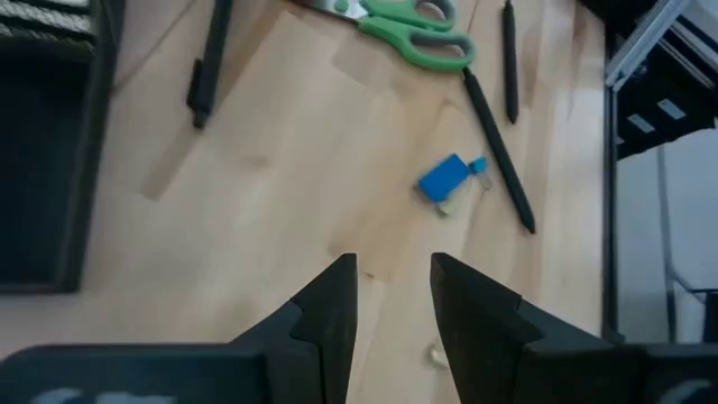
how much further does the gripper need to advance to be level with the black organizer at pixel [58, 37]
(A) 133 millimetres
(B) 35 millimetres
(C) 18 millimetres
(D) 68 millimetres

(D)

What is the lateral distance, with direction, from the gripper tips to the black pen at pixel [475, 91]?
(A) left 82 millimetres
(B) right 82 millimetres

(B)

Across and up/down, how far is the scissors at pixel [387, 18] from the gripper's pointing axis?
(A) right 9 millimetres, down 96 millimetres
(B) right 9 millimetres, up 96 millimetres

(B)

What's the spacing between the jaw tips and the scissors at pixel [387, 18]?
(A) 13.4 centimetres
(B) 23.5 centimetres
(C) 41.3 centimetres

(B)

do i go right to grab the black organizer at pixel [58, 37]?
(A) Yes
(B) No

(B)

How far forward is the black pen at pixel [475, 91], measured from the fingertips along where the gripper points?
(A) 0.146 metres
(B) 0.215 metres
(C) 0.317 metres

(B)

